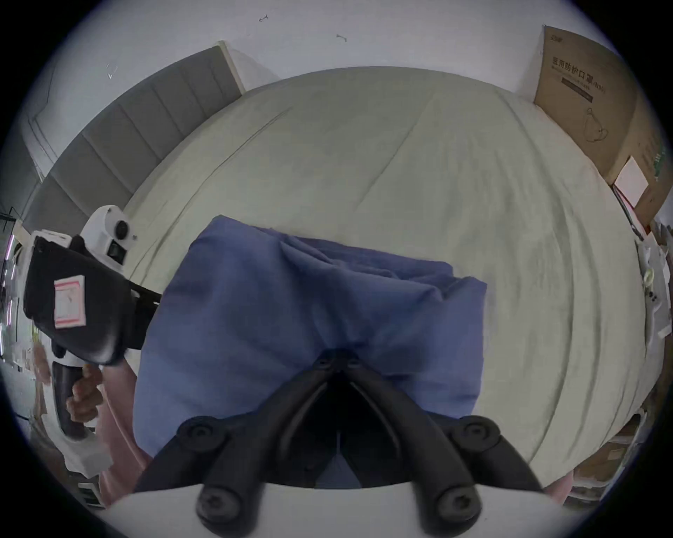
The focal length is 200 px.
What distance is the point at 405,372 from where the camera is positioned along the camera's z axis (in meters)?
0.090

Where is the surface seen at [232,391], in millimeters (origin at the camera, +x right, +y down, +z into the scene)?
(-66, 77, 99)

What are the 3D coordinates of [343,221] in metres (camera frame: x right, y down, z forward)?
(0.006, -0.040, 0.160)

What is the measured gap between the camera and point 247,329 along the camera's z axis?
0.358 ft

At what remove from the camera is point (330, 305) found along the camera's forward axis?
108 millimetres

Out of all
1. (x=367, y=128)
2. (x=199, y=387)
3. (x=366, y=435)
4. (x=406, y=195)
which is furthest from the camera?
(x=367, y=128)

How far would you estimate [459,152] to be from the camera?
18.2 cm

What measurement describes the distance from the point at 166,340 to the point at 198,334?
3.0cm

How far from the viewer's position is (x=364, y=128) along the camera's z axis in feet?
0.760

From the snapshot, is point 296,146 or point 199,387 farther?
point 296,146

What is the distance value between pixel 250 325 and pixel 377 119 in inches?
12.34

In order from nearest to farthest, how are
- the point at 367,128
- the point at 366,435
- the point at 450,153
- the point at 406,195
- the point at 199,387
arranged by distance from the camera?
the point at 366,435 < the point at 199,387 < the point at 406,195 < the point at 450,153 < the point at 367,128

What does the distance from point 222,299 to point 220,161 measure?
0.288 m

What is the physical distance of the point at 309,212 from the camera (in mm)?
172

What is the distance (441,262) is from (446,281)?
1.7 centimetres

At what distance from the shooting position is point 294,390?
67 mm

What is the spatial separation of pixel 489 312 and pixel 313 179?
0.196 m

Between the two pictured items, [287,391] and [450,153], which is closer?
[287,391]

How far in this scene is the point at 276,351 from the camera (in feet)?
0.351

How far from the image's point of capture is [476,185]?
15.6 centimetres

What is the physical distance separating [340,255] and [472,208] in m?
0.127

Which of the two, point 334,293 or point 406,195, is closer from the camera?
point 334,293

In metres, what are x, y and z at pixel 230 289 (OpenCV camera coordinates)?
(-0.067, 0.013, 0.114)
